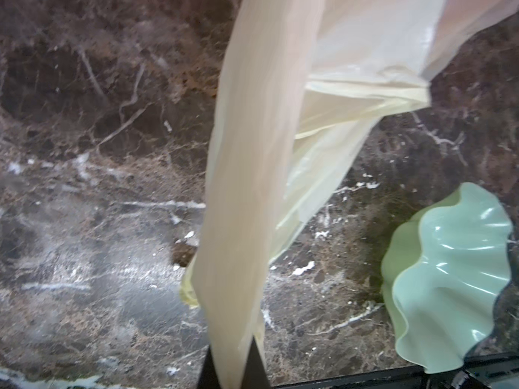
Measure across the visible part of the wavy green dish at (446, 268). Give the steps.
Physical span ≈ 21.3 cm
Opposite edges: (413, 362), (475, 184)
Span in the image = √((475 - 413)² + (362 - 184)²) = 188 px
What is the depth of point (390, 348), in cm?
37.6
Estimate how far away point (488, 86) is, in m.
0.393
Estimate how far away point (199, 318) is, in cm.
25.1
